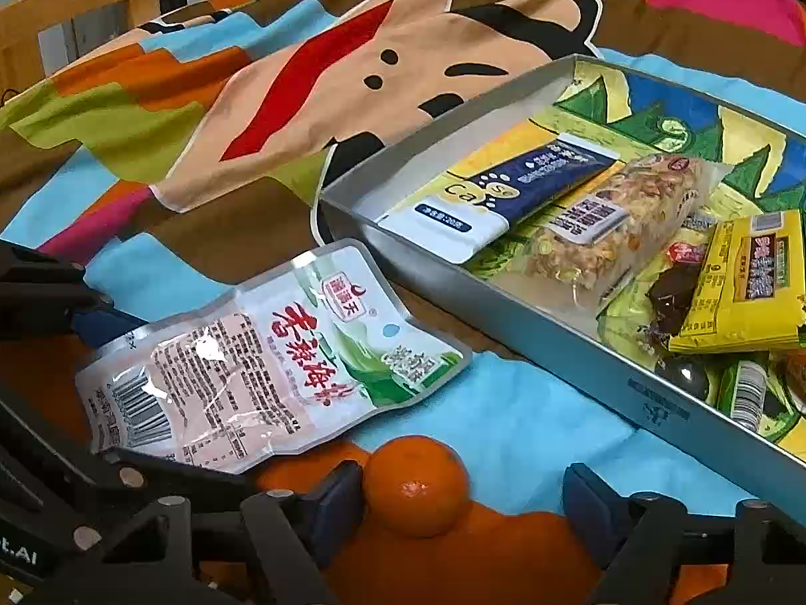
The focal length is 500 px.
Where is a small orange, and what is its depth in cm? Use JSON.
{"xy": [415, 483], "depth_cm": 14.6}
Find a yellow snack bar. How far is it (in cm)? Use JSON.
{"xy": [751, 296], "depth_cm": 16.4}
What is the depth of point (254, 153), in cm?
27.0
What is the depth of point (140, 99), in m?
0.280
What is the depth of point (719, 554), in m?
0.081
